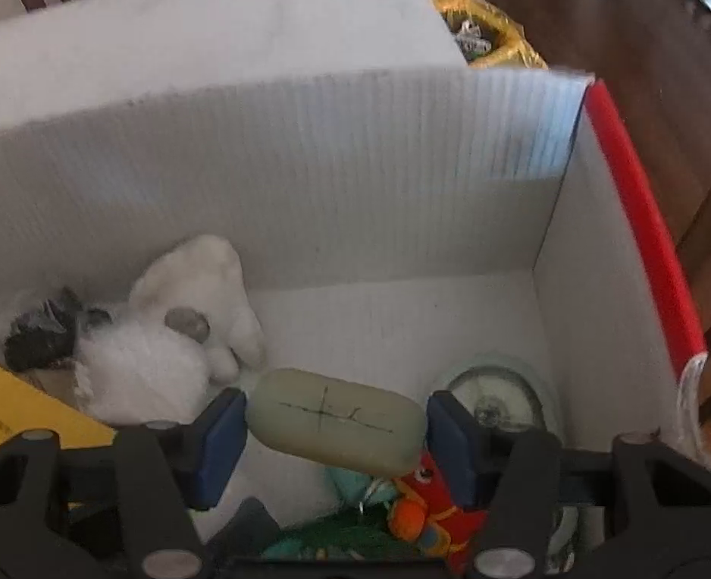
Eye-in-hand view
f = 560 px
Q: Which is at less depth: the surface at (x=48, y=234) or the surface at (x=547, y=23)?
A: the surface at (x=48, y=234)
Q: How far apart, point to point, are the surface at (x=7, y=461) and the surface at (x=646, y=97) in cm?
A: 166.9 cm
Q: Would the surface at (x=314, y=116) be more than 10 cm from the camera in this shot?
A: yes
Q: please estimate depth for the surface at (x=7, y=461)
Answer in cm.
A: 7.6 cm
